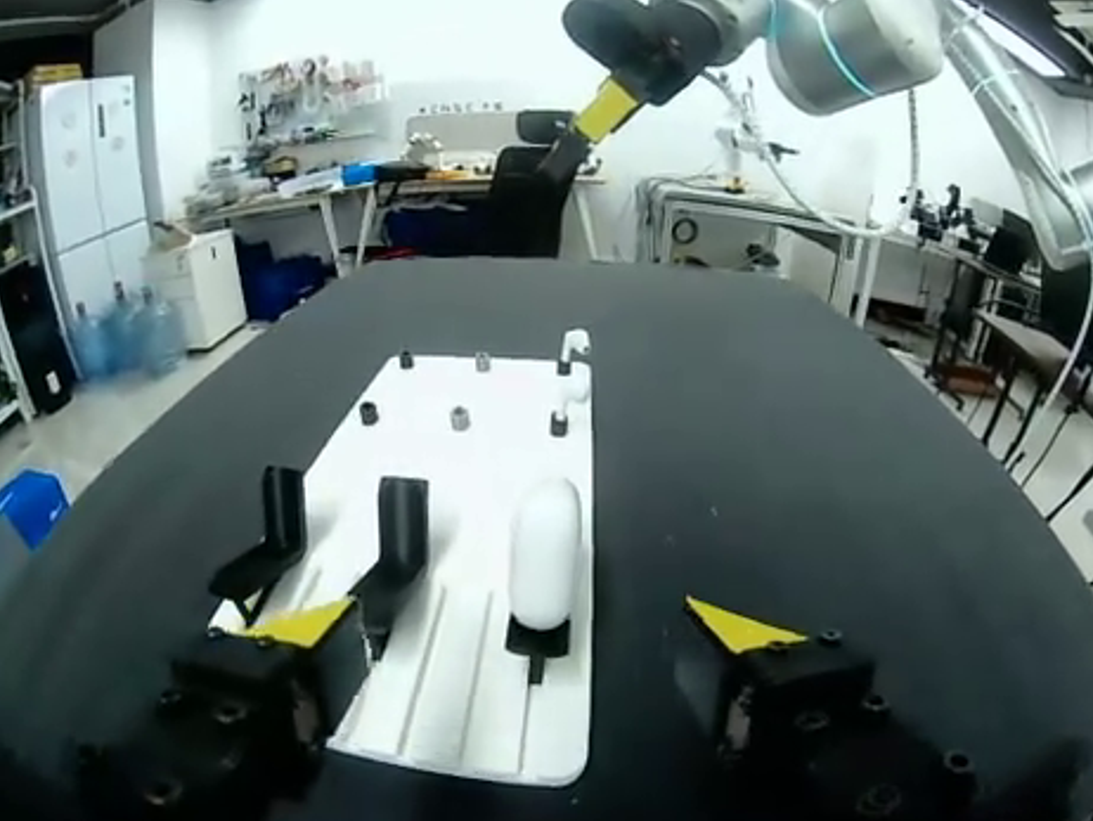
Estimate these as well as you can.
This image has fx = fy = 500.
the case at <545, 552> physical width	2 cm
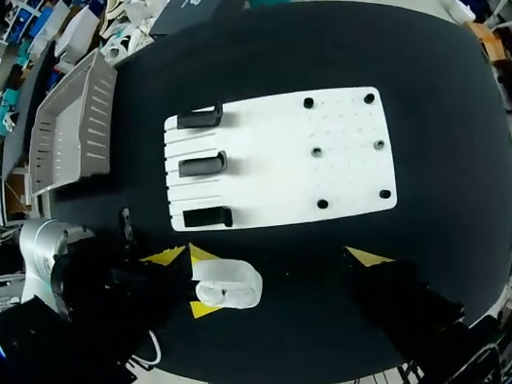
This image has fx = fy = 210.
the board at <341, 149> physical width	16 cm
